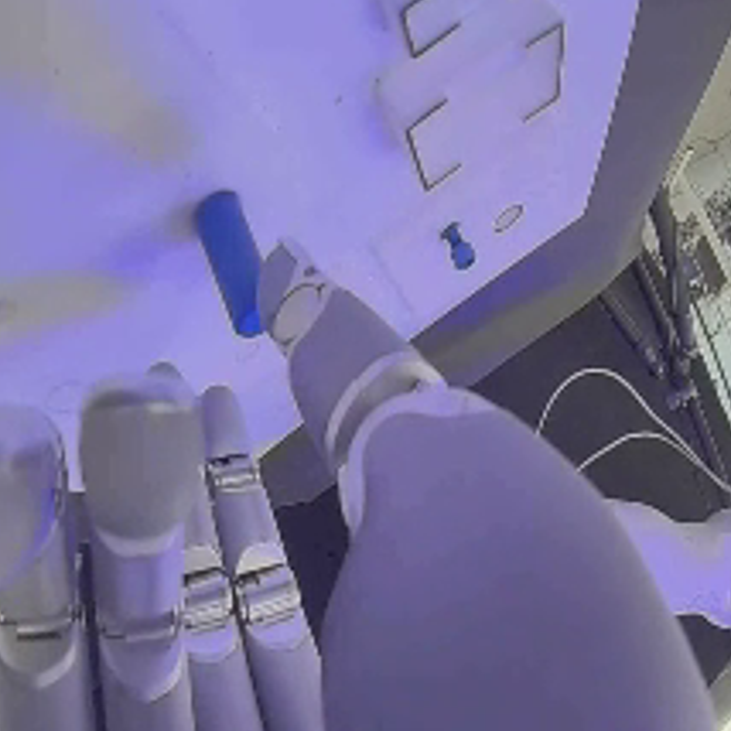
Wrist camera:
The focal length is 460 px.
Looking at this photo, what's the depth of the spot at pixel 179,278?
About 18.4 cm
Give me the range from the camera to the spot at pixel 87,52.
About 9.8 cm
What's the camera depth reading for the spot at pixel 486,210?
About 27.6 cm
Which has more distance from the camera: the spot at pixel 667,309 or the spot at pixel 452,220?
The spot at pixel 667,309
